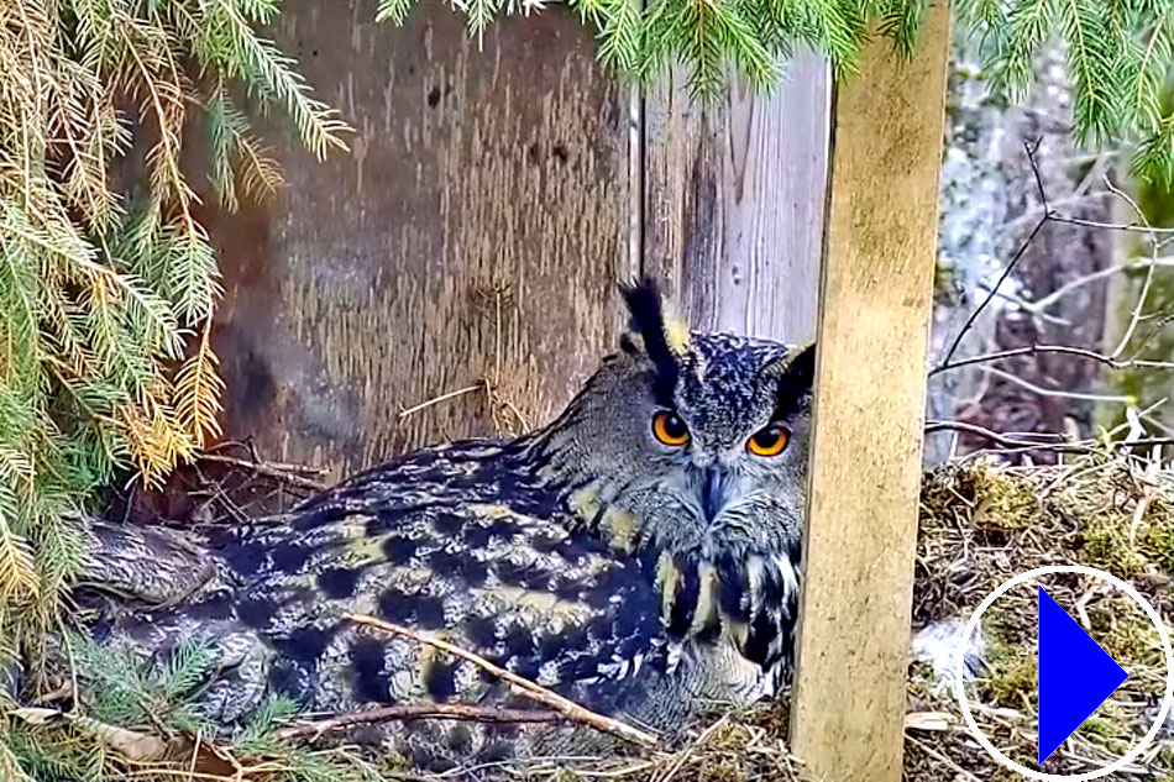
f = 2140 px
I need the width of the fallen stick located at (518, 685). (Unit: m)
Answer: Close to 0.01 m.
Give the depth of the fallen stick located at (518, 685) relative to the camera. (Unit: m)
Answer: Looks like 1.67 m.
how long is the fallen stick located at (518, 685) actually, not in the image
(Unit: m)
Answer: Estimated 0.26 m.
